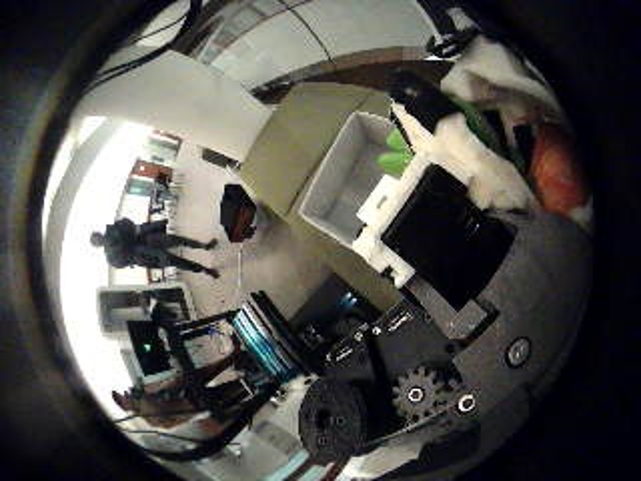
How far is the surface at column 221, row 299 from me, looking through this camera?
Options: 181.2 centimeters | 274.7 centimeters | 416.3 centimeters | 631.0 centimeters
181.2 centimeters
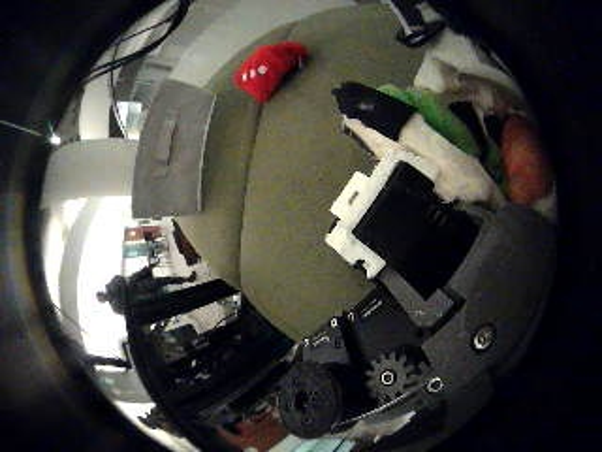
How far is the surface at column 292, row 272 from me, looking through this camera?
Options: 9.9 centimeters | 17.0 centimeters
17.0 centimeters
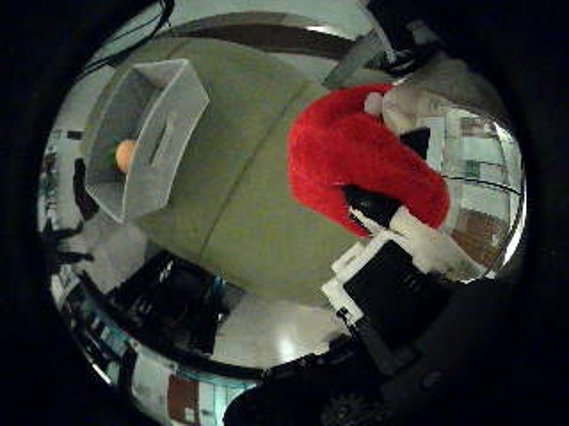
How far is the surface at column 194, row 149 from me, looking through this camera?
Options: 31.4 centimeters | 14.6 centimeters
31.4 centimeters
